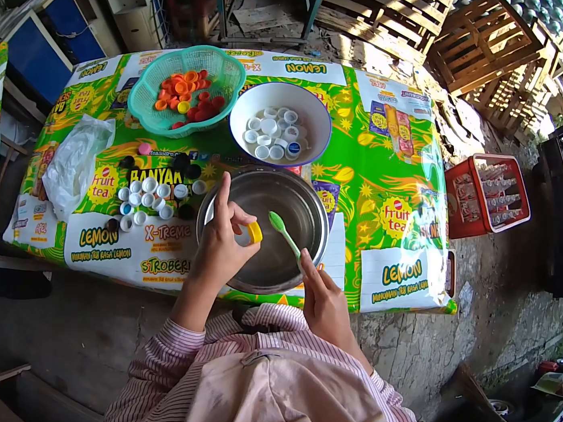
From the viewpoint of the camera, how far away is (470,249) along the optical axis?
1429 millimetres

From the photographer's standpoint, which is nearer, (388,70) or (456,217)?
(456,217)

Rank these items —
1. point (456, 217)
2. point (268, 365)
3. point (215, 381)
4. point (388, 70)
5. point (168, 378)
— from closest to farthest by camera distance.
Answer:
point (215, 381)
point (268, 365)
point (168, 378)
point (456, 217)
point (388, 70)

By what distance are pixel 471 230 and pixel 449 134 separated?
1224 mm

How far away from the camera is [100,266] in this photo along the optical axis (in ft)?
1.399

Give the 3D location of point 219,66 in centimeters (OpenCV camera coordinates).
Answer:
(-15.0, -36.2, 52.5)

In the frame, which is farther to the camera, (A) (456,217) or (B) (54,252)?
(A) (456,217)

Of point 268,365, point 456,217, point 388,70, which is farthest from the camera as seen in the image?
point 388,70

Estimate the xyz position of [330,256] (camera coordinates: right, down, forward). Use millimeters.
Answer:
(101, 92, 494)

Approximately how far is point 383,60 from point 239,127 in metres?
1.864

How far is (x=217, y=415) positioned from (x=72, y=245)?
0.521m

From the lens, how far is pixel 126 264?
44.0 centimetres

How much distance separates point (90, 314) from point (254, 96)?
1.524m

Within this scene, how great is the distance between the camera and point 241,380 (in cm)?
19.0

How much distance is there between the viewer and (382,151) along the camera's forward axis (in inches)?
22.43

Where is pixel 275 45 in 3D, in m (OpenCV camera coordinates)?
(-0.034, -1.277, 1.595)

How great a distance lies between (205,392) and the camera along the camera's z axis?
0.166 meters

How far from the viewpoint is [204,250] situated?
0.287 meters

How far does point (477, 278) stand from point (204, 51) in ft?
7.061

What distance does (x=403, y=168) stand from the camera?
0.566 meters

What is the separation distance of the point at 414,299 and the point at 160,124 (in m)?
0.728

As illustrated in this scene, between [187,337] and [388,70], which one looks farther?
[388,70]

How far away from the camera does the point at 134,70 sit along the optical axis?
0.550m
